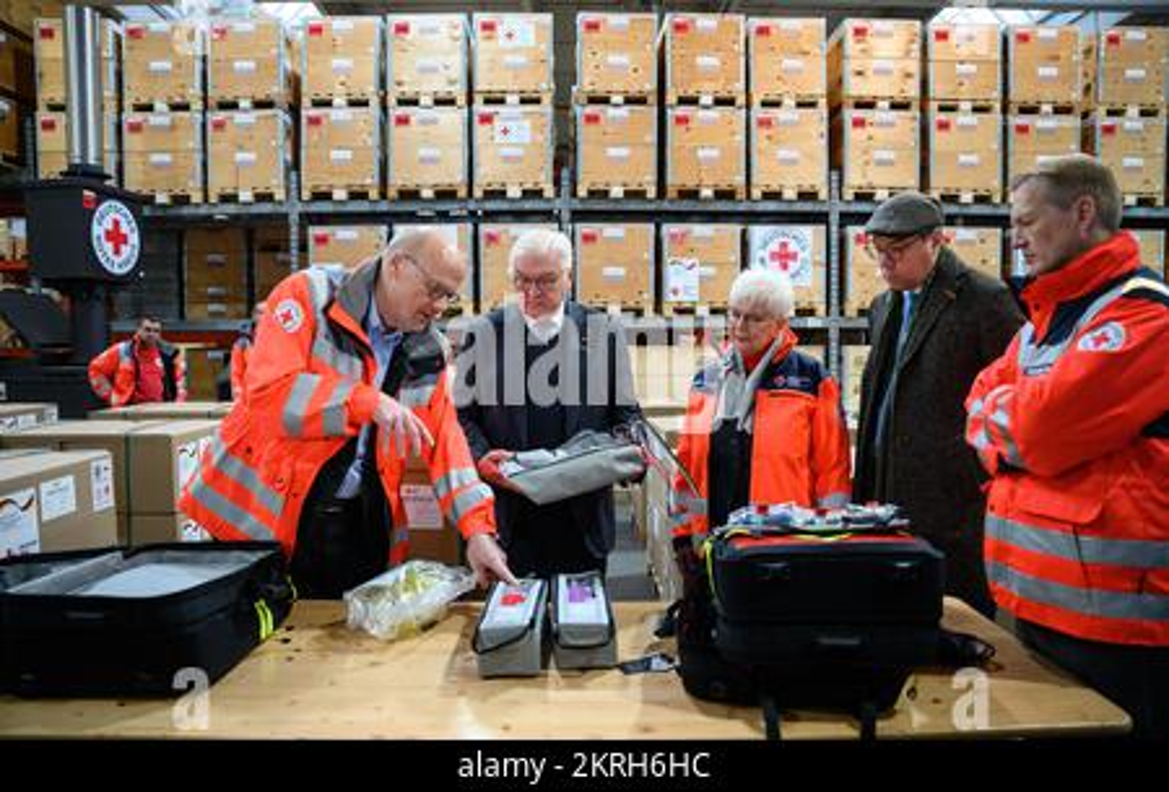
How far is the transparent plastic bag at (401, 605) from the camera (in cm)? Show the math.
Opposite edges: (350, 629), (466, 568)
True size ~ 32.3 cm
Size in pixels = sqrt((466 - 350)**2 + (629 - 568)**2) = 131 px
Focal length ~ 800 px
Depth = focal length * true size / size in pixels = 800 * 32.3 / 131 = 197.3 cm
